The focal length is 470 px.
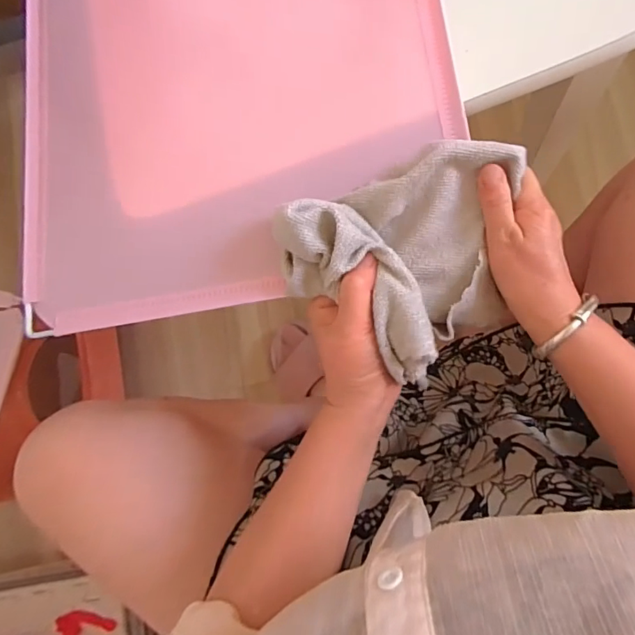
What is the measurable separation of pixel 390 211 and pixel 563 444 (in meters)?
0.227

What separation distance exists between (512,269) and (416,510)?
0.581 ft

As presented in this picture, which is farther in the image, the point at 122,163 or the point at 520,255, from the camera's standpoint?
the point at 122,163

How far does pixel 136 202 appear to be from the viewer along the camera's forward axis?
1.226 ft

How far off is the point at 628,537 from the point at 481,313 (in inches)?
6.09

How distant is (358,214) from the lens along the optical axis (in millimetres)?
301

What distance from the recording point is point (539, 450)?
1.099 feet

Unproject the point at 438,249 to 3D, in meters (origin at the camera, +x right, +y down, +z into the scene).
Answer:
(0.083, -0.047, 0.303)

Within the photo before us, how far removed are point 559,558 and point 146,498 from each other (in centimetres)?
32.8

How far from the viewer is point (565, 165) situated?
663mm

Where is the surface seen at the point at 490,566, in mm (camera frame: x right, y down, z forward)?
(72, 98, 200)

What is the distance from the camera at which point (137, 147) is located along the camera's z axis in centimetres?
37.4

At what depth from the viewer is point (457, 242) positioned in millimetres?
299

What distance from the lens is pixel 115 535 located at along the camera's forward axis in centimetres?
41.6

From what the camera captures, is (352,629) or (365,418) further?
(365,418)

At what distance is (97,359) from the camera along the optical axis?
2.528 ft

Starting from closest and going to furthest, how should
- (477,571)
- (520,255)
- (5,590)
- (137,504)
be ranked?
(477,571)
(520,255)
(137,504)
(5,590)

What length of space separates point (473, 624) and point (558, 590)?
34 millimetres

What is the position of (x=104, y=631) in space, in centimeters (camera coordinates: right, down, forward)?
(-28.9, 43.4, 81.0)

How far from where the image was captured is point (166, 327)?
864 mm

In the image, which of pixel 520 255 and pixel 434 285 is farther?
pixel 434 285

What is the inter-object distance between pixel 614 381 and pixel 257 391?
62.8 cm

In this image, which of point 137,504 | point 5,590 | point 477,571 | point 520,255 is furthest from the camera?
point 5,590
